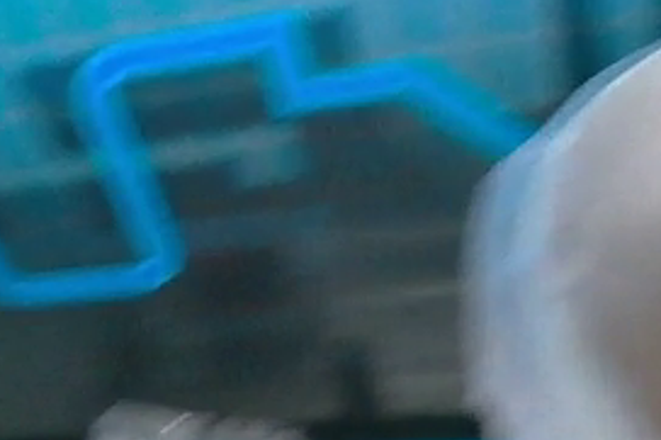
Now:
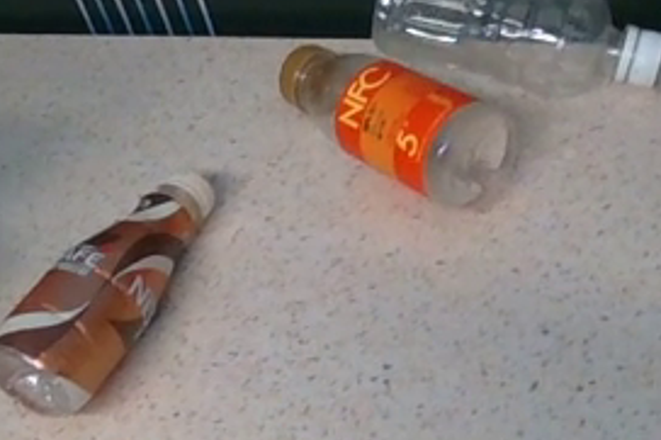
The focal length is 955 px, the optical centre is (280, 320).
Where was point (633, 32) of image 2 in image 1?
out of view
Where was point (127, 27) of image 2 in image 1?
out of view
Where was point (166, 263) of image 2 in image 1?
out of view
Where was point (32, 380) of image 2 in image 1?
out of view
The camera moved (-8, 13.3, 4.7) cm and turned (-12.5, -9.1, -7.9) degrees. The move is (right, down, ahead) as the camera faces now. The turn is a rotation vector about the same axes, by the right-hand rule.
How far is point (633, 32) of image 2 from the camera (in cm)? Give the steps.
Match in image 1: out of view, so can't triangulate
Depth ≈ 52.3 cm
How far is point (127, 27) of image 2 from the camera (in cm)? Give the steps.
Match in image 1: out of view, so can't triangulate
Depth ≈ 73.9 cm
